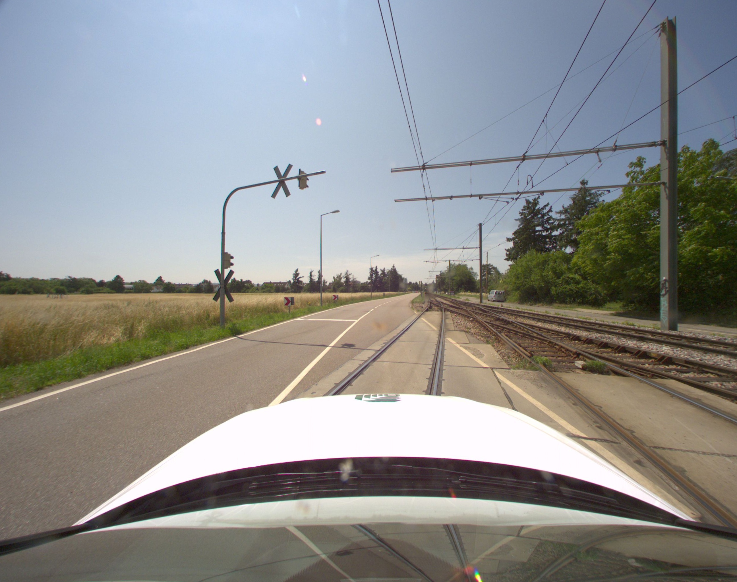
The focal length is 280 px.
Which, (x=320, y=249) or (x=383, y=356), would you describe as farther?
(x=320, y=249)

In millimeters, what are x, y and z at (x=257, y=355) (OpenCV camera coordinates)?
(-2814, 1587, 6666)

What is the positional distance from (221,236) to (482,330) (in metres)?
11.3

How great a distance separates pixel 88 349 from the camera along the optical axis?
6.66m

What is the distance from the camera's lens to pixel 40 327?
5884 millimetres

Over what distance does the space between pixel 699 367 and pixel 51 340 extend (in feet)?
45.2

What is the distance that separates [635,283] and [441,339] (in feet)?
60.9

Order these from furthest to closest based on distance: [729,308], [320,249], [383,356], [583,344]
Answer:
[320,249] → [729,308] → [583,344] → [383,356]

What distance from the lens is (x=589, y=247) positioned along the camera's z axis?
20444mm

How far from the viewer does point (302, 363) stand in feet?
19.7

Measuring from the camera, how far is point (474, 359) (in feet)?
20.7

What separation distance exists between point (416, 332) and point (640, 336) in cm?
755

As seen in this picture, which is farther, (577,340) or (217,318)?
(217,318)

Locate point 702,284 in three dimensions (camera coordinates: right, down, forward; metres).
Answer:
(18.21, -0.26, 15.28)

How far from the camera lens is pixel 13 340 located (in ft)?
17.4

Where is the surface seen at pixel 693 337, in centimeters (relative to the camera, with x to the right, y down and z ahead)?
(1062, 159, 916)

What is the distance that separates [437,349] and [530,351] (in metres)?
2.89

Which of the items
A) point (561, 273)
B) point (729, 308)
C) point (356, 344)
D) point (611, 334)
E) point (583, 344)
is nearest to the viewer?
point (356, 344)

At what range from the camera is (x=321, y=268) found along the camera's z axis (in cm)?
2474

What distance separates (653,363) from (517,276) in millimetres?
34172

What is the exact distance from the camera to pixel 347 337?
9.32 m

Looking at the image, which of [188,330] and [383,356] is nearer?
[383,356]

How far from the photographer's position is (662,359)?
645 cm
